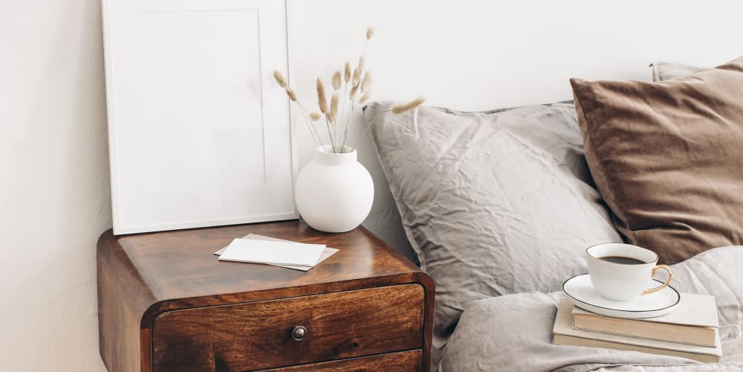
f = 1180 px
Roughly how long would you say the white paper card at column 257, row 236 is? Give it in feet. Digits only.

0.5

How long is the hardcover book at column 626, row 342? Give it in feet. Digits only.

0.7

In three-dimensional space, how far apart are the hardcover book at column 626, row 342 and the stacked book at column 648, row 332? Give it in feet. Digits only.

0.1

Could you check which is nearer to the camera, the white saucer or the gray linen pillow at column 491, row 199?

white saucer

